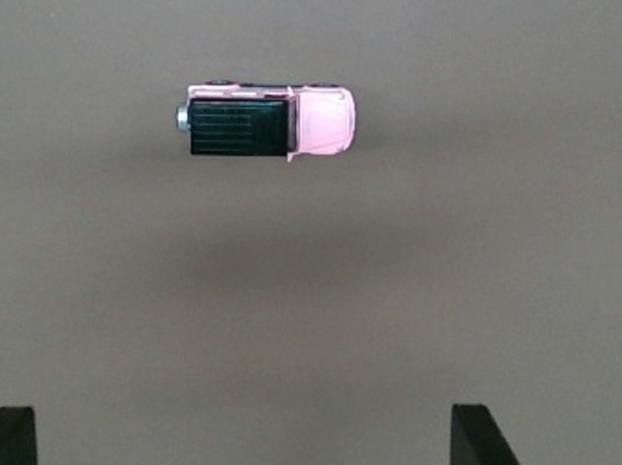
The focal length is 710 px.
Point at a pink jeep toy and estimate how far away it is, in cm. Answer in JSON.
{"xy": [233, 118], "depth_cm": 49.8}
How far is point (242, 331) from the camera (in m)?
0.591
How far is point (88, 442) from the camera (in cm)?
61.4
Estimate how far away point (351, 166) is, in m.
0.561
